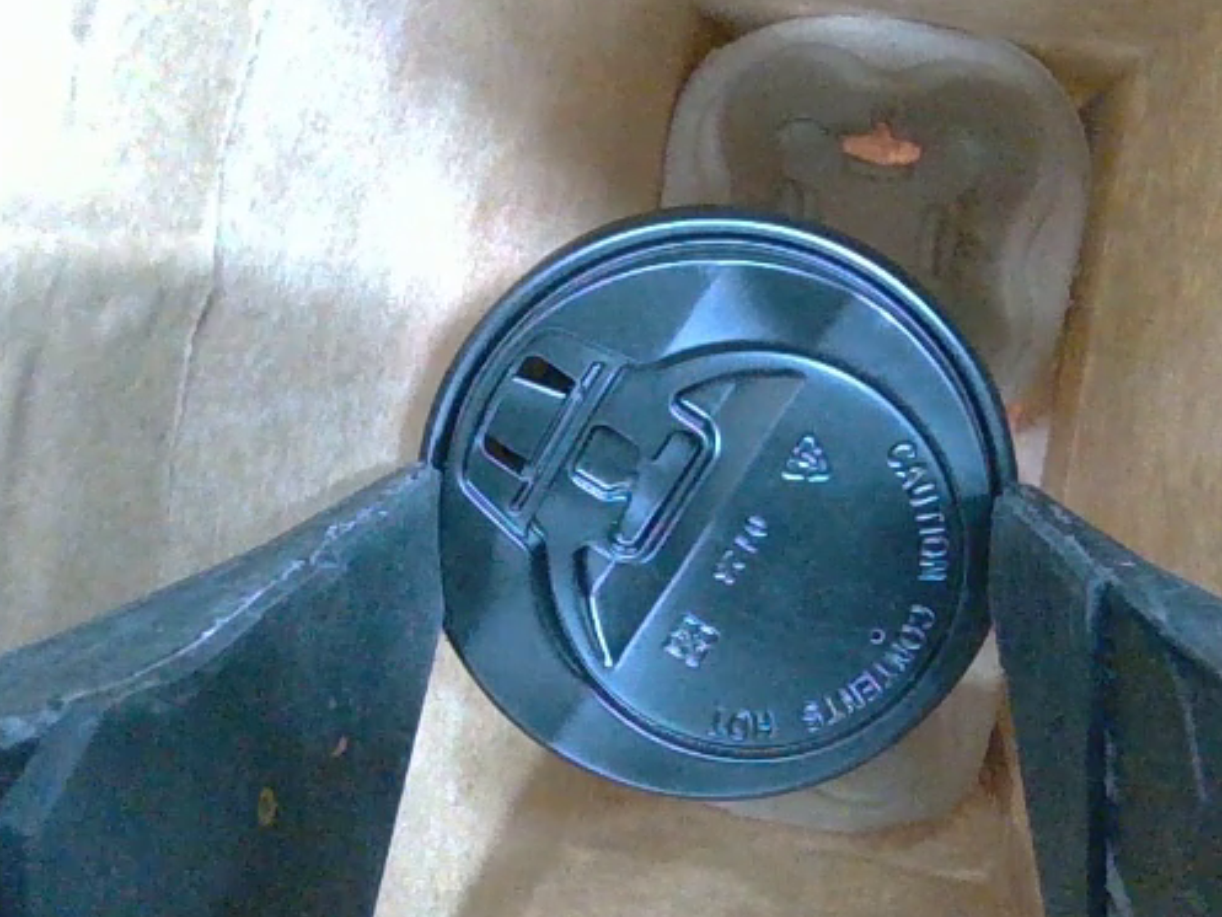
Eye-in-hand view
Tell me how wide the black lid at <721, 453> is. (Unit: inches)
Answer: ~3.0 inches.
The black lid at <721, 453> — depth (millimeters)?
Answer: ~137 millimeters.
